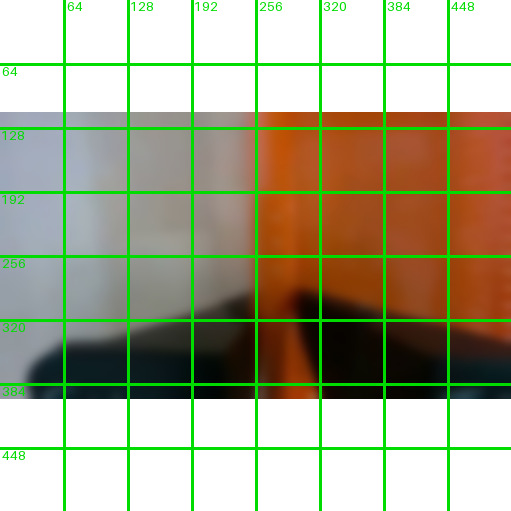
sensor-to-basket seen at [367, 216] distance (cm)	10.6
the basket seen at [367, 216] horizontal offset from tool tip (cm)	3.5 to the right
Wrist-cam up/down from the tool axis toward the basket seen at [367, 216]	up
